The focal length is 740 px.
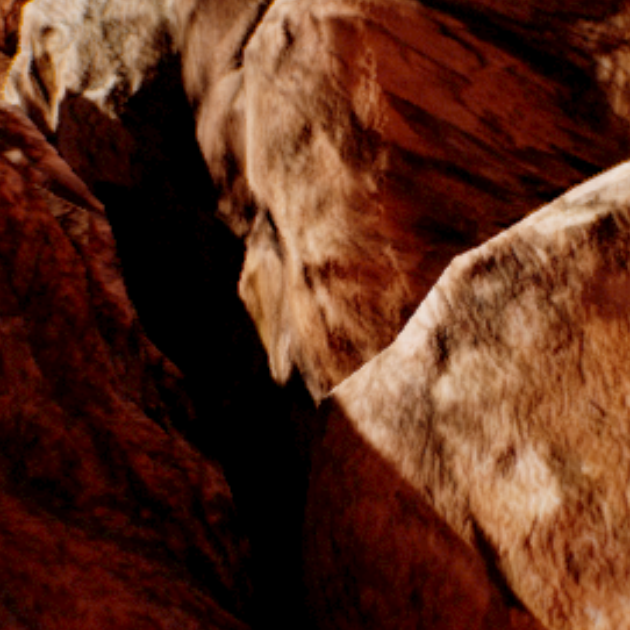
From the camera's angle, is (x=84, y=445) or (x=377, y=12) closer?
(x=84, y=445)

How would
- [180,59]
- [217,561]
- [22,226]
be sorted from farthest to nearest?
[180,59], [217,561], [22,226]

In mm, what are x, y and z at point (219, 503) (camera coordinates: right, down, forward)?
(-753, 1596, 6494)

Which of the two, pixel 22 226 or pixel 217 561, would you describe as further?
pixel 217 561

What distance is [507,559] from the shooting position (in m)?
4.22

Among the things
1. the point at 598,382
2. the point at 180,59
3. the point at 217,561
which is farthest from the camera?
the point at 180,59

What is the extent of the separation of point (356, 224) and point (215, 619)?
3781mm

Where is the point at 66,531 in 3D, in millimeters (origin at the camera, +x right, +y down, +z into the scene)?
(-1422, 1281, 4686)

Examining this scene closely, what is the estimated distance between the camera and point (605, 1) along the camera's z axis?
8706 mm

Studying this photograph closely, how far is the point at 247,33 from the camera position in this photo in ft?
35.1

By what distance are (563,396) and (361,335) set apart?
291 cm

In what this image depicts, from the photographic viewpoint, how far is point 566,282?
14.9 ft

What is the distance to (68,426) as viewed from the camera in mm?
5470

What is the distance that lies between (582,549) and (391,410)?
144 centimetres

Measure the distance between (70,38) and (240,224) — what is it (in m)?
4.65

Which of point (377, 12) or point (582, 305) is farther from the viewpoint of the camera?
point (377, 12)

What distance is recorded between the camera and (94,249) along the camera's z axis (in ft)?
23.7

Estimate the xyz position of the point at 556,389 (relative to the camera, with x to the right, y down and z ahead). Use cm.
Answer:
(150, 46, 438)

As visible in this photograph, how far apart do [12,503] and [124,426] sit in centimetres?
154

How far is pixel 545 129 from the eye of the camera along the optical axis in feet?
25.3

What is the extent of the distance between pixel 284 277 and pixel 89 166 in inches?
195

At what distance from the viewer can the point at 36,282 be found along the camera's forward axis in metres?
5.51

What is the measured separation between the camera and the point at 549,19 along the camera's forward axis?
8.58 m
